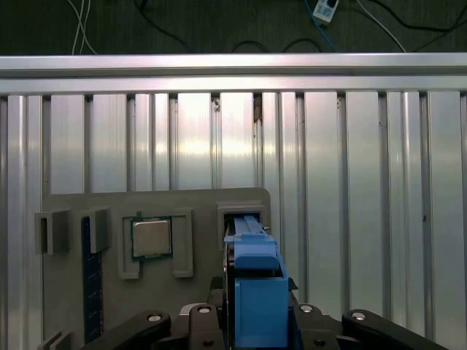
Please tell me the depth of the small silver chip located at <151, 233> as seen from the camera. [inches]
About 9.9 in.
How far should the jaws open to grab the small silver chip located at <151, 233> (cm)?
Close to 3.2 cm.
